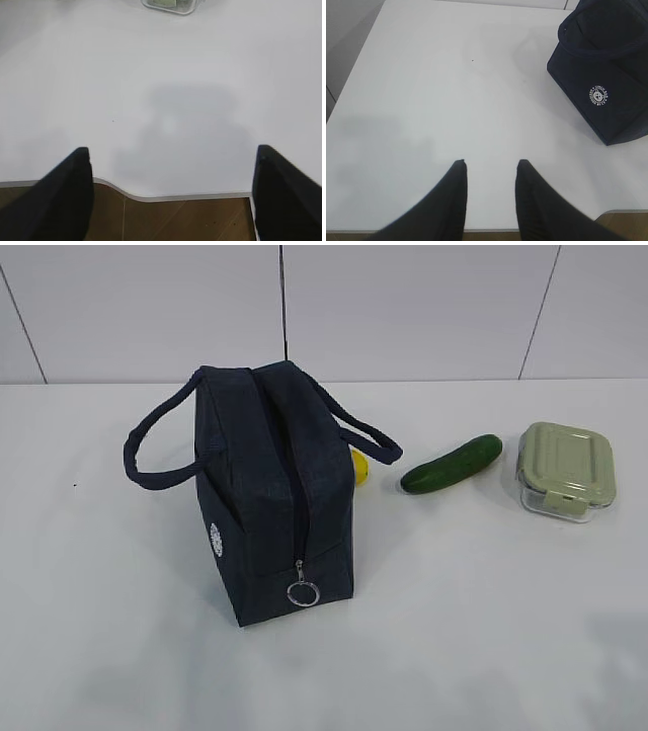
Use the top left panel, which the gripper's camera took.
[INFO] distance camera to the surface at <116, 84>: 0.427m.
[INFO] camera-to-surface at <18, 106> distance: 0.419m.
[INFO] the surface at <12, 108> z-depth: 0.418m.
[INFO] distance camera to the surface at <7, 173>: 0.374m.
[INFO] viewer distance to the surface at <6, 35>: 0.483m.
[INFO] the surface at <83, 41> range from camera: 0.470m.
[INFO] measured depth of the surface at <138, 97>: 0.415m.
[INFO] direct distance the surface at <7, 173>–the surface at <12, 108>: 0.086m.
